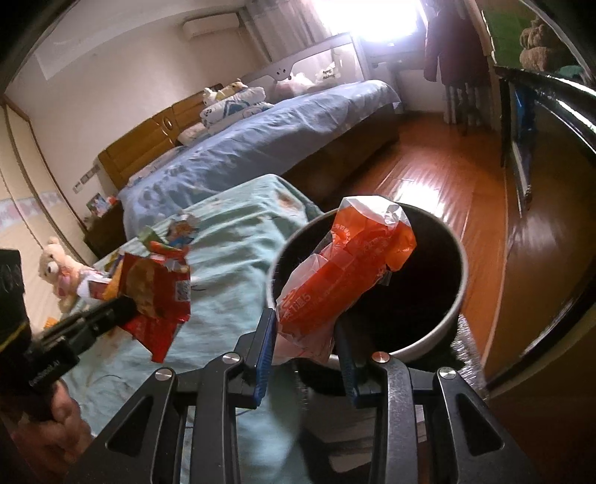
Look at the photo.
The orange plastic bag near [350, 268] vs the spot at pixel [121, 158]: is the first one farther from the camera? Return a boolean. false
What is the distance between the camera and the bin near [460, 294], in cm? 15.5
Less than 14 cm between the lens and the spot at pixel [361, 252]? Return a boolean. true
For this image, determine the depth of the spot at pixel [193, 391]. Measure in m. 0.063
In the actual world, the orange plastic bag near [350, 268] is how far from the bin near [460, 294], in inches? 4.9
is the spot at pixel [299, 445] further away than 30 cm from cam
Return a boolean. false
